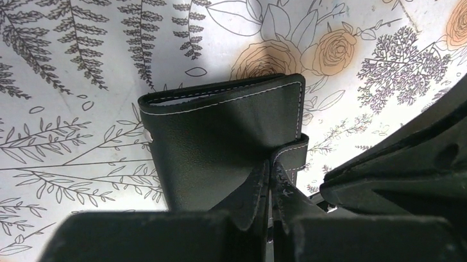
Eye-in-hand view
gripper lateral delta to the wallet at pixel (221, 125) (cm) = left: 2.2
